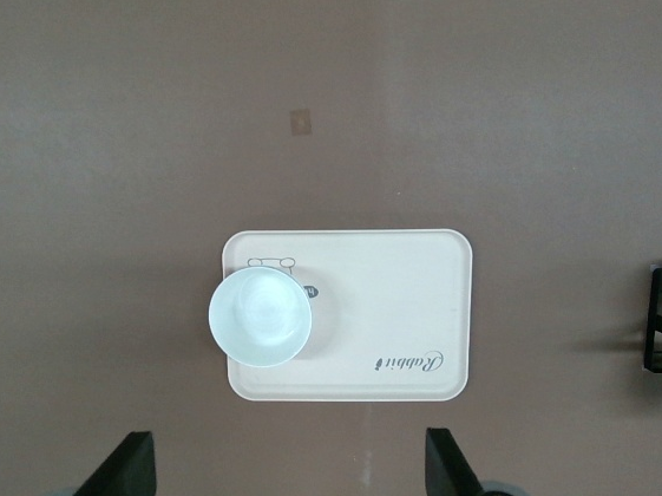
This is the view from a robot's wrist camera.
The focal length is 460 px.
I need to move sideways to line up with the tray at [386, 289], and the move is 3.6 in to the right.
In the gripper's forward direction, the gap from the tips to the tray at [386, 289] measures 16.1 in.
